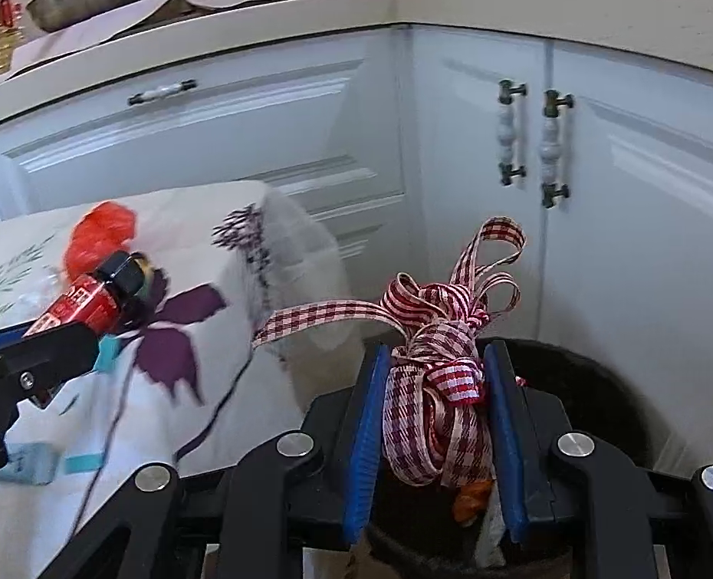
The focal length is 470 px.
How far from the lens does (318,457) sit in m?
0.080

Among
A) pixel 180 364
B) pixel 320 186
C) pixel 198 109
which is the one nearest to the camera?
pixel 180 364

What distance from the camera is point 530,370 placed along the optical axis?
0.463 metres

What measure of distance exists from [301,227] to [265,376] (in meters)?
0.204

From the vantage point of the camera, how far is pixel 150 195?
470 mm

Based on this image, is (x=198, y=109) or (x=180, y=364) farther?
(x=198, y=109)

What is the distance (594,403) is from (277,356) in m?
0.302

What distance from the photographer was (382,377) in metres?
0.109

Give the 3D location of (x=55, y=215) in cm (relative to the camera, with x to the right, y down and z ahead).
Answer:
(-36.4, -7.4, 47.7)

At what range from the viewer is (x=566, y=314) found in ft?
1.599

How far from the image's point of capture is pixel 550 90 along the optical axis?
0.366 meters

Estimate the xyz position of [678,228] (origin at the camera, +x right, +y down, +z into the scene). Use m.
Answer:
(0.238, -0.041, 0.291)

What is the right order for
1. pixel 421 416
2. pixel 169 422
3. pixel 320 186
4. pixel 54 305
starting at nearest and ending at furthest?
pixel 421 416 → pixel 54 305 → pixel 169 422 → pixel 320 186

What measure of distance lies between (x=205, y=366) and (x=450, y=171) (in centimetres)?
54.8

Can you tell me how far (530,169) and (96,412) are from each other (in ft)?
1.492

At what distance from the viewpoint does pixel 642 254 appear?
0.339m

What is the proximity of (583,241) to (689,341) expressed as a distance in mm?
153

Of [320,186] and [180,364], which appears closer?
[180,364]

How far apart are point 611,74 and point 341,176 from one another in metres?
0.559

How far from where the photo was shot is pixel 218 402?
276 mm

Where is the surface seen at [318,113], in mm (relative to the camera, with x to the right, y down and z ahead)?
(-69, -287, 747)

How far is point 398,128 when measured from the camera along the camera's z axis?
0.794 meters

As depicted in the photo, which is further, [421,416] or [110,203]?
[110,203]
